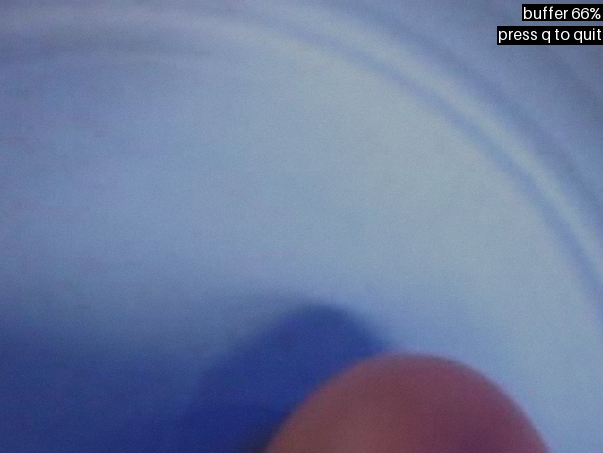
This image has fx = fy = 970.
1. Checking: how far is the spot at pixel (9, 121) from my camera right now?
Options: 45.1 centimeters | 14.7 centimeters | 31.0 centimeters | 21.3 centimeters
14.7 centimeters
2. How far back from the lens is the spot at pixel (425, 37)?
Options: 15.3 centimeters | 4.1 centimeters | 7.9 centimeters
15.3 centimeters
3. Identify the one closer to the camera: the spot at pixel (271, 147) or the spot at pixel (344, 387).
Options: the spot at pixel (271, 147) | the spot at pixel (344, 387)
the spot at pixel (344, 387)
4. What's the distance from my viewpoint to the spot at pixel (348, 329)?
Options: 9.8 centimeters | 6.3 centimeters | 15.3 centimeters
15.3 centimeters
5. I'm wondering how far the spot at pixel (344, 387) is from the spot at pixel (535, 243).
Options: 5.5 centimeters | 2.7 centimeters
5.5 centimeters
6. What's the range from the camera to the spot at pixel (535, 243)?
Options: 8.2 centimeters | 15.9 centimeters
15.9 centimeters
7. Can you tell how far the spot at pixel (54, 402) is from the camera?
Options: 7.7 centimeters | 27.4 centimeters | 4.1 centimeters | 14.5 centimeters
14.5 centimeters
